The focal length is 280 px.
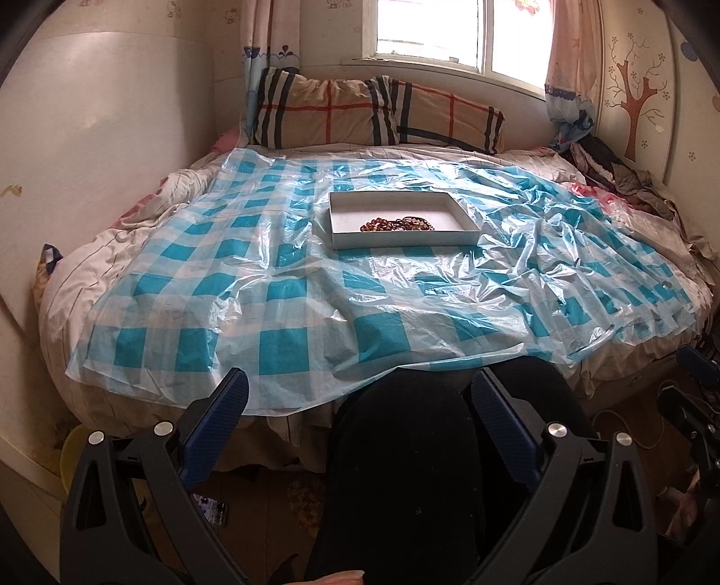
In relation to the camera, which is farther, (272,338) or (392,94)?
(392,94)

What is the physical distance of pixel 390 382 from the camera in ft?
0.808

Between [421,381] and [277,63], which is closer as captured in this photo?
[421,381]

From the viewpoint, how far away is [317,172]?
2.890 feet

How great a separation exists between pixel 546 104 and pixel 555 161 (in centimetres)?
40.6

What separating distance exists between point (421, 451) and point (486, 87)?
1616mm

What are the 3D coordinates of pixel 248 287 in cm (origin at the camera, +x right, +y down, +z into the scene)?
(-16.0, -0.9, 38.6)

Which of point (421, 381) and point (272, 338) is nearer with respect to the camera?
point (421, 381)

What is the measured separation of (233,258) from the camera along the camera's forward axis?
431 millimetres

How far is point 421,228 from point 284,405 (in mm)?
423

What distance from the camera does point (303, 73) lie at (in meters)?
1.021

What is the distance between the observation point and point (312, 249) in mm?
475

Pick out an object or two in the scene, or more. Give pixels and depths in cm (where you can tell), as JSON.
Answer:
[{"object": "box", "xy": [460, 214], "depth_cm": 58.3}, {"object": "beads", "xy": [398, 224]}]

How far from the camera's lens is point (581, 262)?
0.460 meters

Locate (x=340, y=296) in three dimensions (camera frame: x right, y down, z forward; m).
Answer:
(-0.022, 0.004, 0.353)

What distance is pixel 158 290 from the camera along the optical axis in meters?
0.332

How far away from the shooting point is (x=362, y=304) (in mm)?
333

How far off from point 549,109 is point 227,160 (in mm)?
1679
